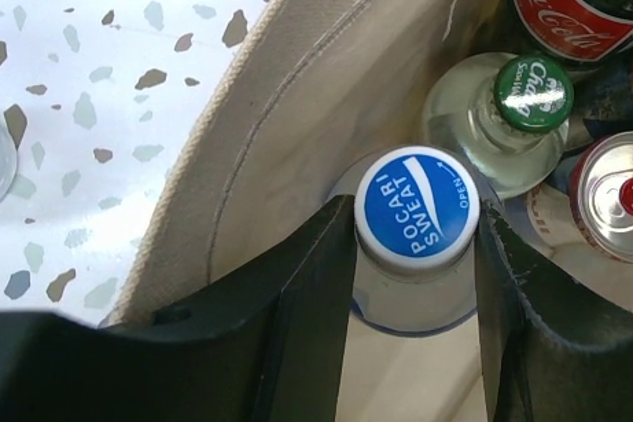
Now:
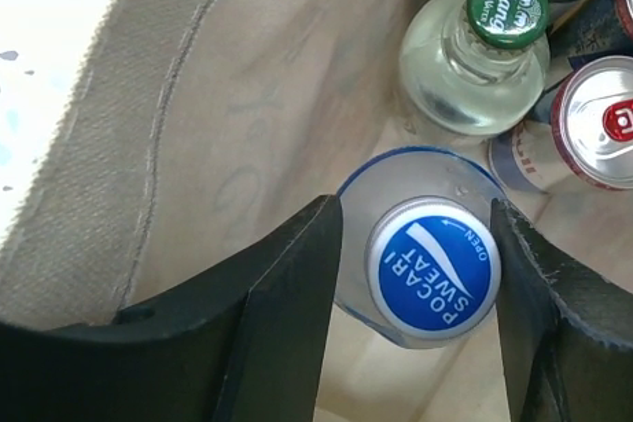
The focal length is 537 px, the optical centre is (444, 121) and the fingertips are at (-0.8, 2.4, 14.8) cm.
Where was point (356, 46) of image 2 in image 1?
[379, 107]
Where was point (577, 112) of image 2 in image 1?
[595, 185]
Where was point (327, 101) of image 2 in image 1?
[348, 159]
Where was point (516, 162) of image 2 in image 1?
[530, 219]
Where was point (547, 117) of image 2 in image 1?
[565, 185]
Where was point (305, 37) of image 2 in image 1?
[336, 115]
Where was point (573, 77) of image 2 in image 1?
[592, 150]
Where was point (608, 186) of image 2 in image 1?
[622, 259]
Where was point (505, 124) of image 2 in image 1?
[522, 187]
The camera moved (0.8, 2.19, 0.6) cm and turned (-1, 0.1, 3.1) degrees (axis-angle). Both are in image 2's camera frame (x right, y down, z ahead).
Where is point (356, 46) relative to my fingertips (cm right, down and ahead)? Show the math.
In image 1: (379, 107)
Lens distortion: small
With the camera's turn undone = (379, 107) rotated by (1, -0.1, -3.1) degrees = (377, 101)
Parallax in y = 101 - 46 = 55 px
Pixels from centre = 101 - 121 = -20 px
Depth = (focal length × move down - pixels from centre × move ahead) / parallax = (537 × 2.19 - (-20) × 0.6) / 55 = (1176.03 - (-12)) / 55 = 1188.03 / 55 = 21.6 cm
Right of the camera = (x - centre x) × depth / focal length = (356 - 444) × 21.6 / 537 = -3.5 cm
Down from the camera = (y - centre y) × depth / focal length = (46 - 121) × 21.6 / 537 = -3.0 cm
From the fingertips = (right, down, depth) - fingertips = (-3.5, -3.0, 21.6) - (-0.8, 2.4, 14.8) = (-2.7, -5.4, 6.8) cm
Between the fingers? no
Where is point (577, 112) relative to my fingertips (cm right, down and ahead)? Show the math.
In image 1: (595, 185)
Lens distortion: small
With the camera's turn undone = (595, 185) rotated by (1, -0.1, -3.1) degrees = (597, 167)
Parallax in y = 167 - 112 = 55 px
Pixels from centre = 167 - 121 = 46 px
Depth = (focal length × move down - pixels from centre × move ahead) / parallax = (537 × 2.19 - 46 × 0.6) / 55 = (1176.03 - 27.6) / 55 = 1148.43 / 55 = 20.9 cm
Right of the camera = (x - centre x) × depth / focal length = (577 - 444) × 20.9 / 537 = 5.2 cm
Down from the camera = (y - centre y) × depth / focal length = (112 - 121) × 20.9 / 537 = -0.4 cm
From the fingertips = (right, down, depth) - fingertips = (5.2, -0.4, 20.9) - (-0.8, 2.4, 14.8) = (6.0, -2.8, 6.1) cm
Between the fingers? no
